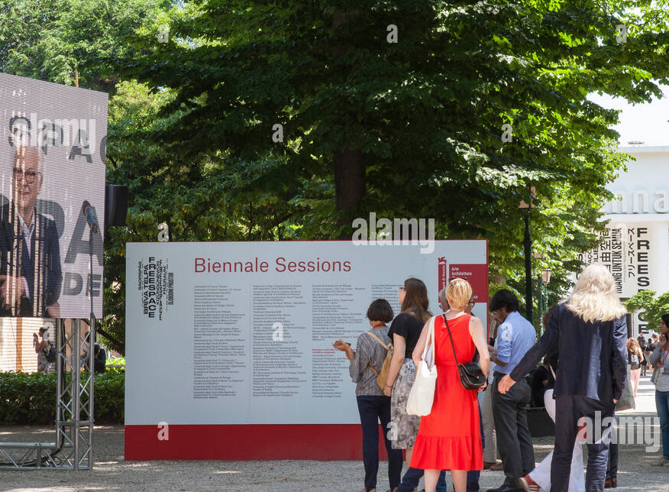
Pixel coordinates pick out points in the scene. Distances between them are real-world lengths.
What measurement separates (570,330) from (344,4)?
27.3 ft

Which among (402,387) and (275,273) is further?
(275,273)

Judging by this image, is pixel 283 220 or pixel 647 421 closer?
pixel 647 421

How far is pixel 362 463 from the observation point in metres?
13.9

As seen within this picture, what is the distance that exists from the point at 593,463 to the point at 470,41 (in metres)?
8.82

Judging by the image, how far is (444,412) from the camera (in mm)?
8984

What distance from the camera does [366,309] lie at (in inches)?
550

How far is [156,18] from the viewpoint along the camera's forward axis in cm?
3195

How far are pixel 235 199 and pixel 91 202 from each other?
441cm

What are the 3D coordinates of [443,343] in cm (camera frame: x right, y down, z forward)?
(91, 81, 903)

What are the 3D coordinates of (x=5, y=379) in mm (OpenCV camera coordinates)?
(-6632, 2697, 22355)

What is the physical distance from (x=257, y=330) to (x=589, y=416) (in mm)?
6162

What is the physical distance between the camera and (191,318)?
14.1 meters

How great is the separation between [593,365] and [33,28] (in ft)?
125

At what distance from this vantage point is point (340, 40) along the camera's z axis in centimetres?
1620

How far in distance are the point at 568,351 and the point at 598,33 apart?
33.4 ft

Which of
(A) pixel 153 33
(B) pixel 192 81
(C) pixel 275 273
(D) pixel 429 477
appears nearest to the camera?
(D) pixel 429 477

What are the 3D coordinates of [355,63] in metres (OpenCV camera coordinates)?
(0.30, -2.61, 15.71)

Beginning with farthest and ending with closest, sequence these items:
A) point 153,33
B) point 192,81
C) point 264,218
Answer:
point 264,218, point 153,33, point 192,81

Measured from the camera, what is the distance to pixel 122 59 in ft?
56.5

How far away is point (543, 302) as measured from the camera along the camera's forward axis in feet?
168

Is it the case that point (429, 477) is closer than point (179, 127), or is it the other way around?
point (429, 477)

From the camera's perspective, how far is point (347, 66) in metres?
16.1
